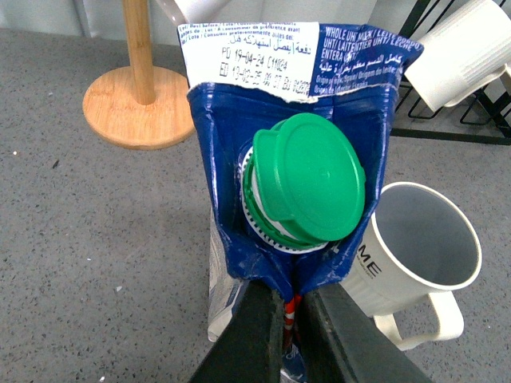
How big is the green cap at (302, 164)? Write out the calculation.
Actual size ~ 3.1 cm
Endpoints: (283, 121), (335, 239)
Size in the image = sqrt((335 - 283)**2 + (239 - 121)**2) = 129 px
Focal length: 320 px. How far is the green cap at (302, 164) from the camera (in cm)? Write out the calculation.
Depth = focal length * actual size / size in the image = 320 * 3.1 / 129 = 7.7 cm
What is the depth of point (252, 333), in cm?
6.4
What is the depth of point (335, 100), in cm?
9.4
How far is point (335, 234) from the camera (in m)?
0.076
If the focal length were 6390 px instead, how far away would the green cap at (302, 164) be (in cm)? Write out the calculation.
Depth = focal length * actual size / size in the image = 6390 * 3.1 / 129 = 153.6 cm
